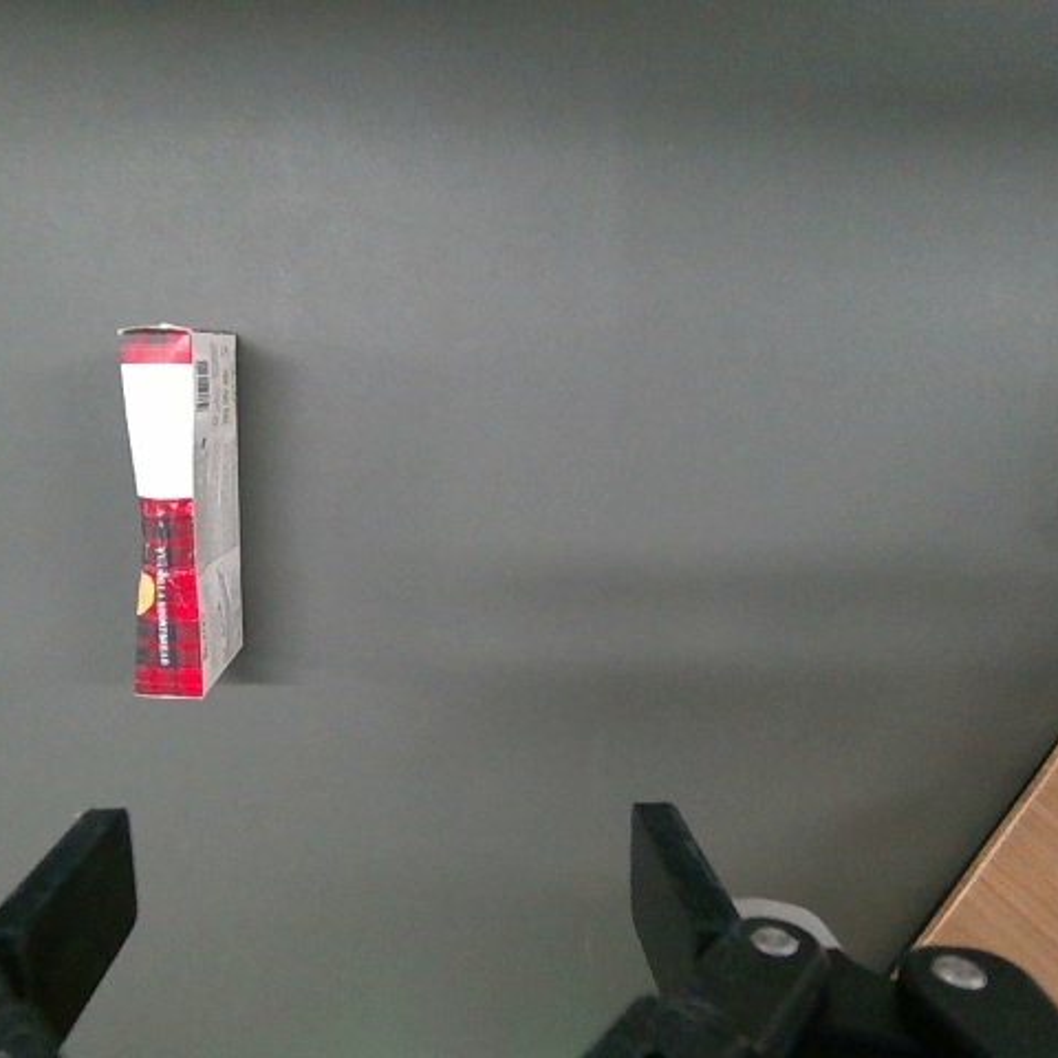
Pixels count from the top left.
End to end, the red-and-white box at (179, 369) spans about 20.2 centimeters.
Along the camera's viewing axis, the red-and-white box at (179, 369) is 43.5 centimeters out.
